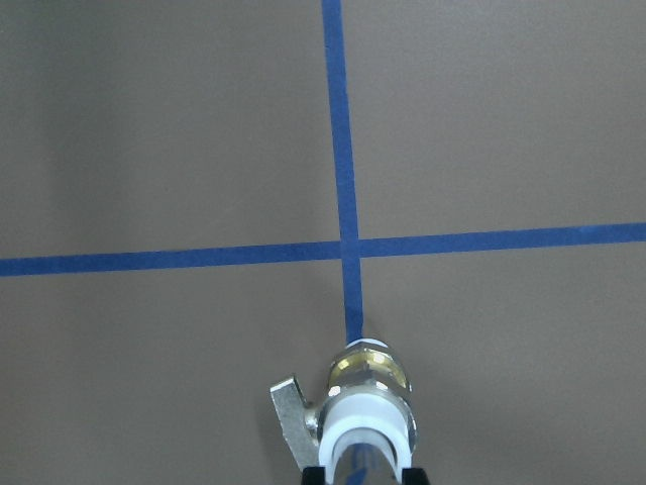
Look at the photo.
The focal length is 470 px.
Input: does the camera sit more than 10 cm from the PPR valve located at (368, 388)
Output: Yep
Input: Please determine how far apart the PPR valve located at (368, 388) and the spot at pixel (133, 169) are. Measure in centimetres.
Output: About 17.3 cm apart.
Input: Give the depth of the spot at pixel (27, 34) relative to the camera. Measure in centimetres.
Output: I'd estimate 25.4 cm.
Input: Which is the closer of the two, the spot at pixel (417, 275) or the spot at pixel (353, 406)?
Output: Looks like the spot at pixel (353, 406).
Input: Now find how far the spot at pixel (417, 275) is from the spot at pixel (328, 137). Measure in centimetres.
Output: Approximately 9.0 cm.
Input: What's the distance to the spot at pixel (328, 137) from the camera position? Measure in centimetres.
Output: Approximately 25.2 cm.
Input: What distance separates the spot at pixel (133, 169) from the camera? Measure in centimetres.
Output: Depth: 25.8 cm.
Input: Tell me if the spot at pixel (189, 271) is nearer to the camera than 10 cm.
Output: Nope
